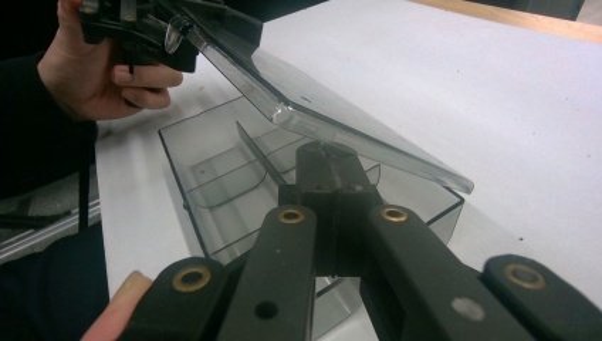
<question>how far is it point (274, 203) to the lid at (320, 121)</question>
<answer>Approximately 13.5 centimeters.</answer>
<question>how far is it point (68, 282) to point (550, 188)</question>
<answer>Approximately 41.4 centimeters.</answer>
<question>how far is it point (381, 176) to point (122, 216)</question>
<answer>Approximately 19.9 centimeters.</answer>
